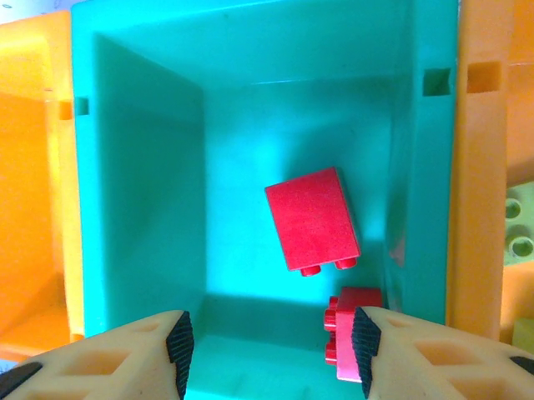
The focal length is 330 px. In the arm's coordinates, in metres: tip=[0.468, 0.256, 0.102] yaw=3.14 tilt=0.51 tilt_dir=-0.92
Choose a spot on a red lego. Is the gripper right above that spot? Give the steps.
Red lego: at (309, 204)
Where the gripper would land: (311, 274)
Error right in the picture: about 0.001 m
Error up in the picture: about 0.032 m
Picture right, in the arm's axes = (cos(yaw), sin(yaw)) = (cos(3.14), sin(3.14)) = (-1.000, 0.002)
Picture up, in the arm's axes = (-sin(yaw), cos(yaw)) = (-0.002, -1.000)
Move = error right * picture right + error up * picture up = 0.001 * (-1.000, 0.002) + 0.032 * (-0.002, -1.000) = (-0.001, -0.032) m
Target = tip + move = (0.468, 0.256) + (-0.001, -0.032) = (0.467, 0.224) m
Distance to move = sqrt((-0.001)^2 + (-0.032)^2) = 0.032 m
Lined up (within 0.02 m)? 0.032 >= 0.02, so no
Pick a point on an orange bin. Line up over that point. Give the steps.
Orange bin: at (42, 282)
Where the gripper would land: (311, 274)
Error right in the picture: about -0.186 m
Error up in the picture: about -0.022 m
Picture right, in the arm's axes = (cos(yaw), sin(yaw)) = (cos(3.14), sin(3.14)) = (-1.000, 0.002)
Picture up, in the arm's axes = (-sin(yaw), cos(yaw)) = (-0.002, -1.000)
Move = error right * picture right + error up * picture up = -0.186 * (-1.000, 0.002) + (-0.022) * (-0.002, -1.000) = (0.186, 0.022) m
Target = tip + move = (0.468, 0.256) + (0.186, 0.022) = (0.654, 0.278) m
Distance to move = sqrt(0.186^2 + 0.022^2) = 0.187 m
Already lined up (within 0.02 m)? 0.187 >= 0.02, so no
